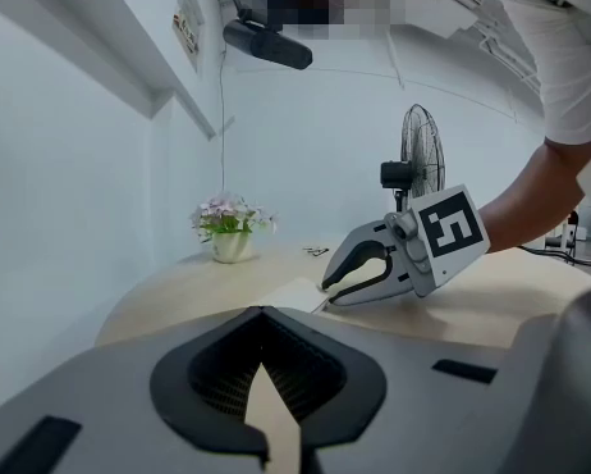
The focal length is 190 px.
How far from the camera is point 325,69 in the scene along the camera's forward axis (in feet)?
4.428

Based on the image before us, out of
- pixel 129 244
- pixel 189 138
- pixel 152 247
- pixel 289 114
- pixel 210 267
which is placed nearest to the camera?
pixel 210 267

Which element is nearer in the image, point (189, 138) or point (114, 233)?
point (114, 233)

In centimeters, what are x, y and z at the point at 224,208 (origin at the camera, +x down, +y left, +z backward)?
(-6.5, 16.3, -42.0)

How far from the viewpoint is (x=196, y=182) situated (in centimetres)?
100.2

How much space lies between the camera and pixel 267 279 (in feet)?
1.200

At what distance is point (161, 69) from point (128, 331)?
0.888 m

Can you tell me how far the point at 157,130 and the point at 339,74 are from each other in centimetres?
160.3

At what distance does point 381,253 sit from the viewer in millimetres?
242

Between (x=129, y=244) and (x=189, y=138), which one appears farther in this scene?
(x=189, y=138)

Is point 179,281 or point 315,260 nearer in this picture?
point 179,281

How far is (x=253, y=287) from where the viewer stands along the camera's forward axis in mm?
330

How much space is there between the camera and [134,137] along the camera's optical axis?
528 millimetres

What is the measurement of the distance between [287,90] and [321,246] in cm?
142.3

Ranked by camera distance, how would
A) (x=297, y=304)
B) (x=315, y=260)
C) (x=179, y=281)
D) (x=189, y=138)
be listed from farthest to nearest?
(x=189, y=138) > (x=315, y=260) > (x=179, y=281) > (x=297, y=304)

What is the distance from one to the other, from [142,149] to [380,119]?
1.815 m

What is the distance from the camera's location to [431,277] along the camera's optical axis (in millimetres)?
195

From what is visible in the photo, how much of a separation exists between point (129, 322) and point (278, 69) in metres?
1.897

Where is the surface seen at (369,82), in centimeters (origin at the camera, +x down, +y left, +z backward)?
(-138.0, -74.1, -143.0)

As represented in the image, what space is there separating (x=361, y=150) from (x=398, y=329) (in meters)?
1.617

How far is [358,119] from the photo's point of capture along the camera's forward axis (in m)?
1.469

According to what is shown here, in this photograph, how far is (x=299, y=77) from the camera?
1.329 meters

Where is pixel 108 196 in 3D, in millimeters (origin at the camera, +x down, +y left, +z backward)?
(-112, 591, -428)
